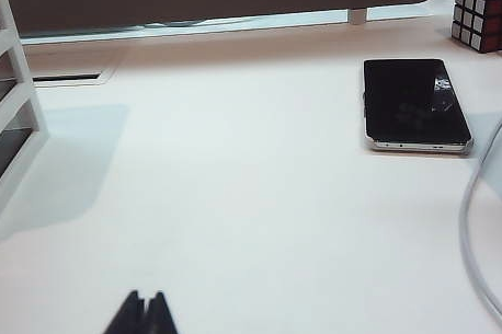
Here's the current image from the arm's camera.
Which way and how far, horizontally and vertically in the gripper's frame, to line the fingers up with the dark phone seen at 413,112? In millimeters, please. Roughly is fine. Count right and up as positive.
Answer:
186, -132
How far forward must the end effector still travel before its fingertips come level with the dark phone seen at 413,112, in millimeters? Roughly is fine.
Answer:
302
